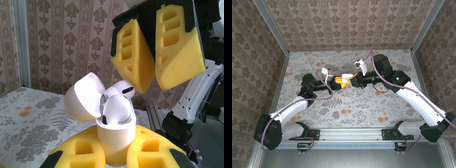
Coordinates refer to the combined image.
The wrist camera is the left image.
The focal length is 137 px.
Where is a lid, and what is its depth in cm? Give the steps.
Location: (82, 101)
Opposite edges: (75, 83), (97, 117)
Apparent span = √((97 - 75)² + (117 - 83)²) = 40 px
True span ≈ 2.0 cm
Depth = focal length · true span / apparent span = 137 · 2.0 / 40 = 6.8 cm
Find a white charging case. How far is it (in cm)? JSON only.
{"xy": [117, 140], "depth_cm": 6.5}
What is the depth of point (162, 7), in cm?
10.5
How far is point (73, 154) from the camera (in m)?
0.062
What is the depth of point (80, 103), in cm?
6.2
